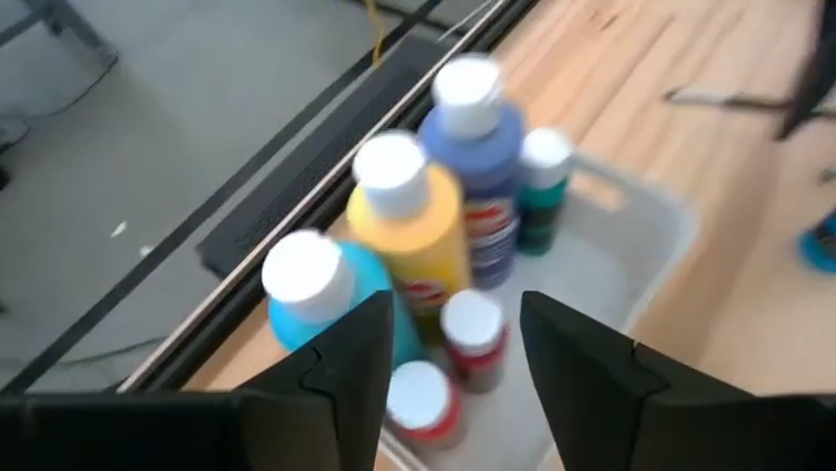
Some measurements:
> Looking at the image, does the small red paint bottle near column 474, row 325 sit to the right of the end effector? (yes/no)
Yes
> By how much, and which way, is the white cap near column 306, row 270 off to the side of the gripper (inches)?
left by 1.9
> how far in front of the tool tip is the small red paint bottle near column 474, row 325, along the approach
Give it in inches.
2.7
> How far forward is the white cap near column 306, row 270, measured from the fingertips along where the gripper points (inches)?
1.2
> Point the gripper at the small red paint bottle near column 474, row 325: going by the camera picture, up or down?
down
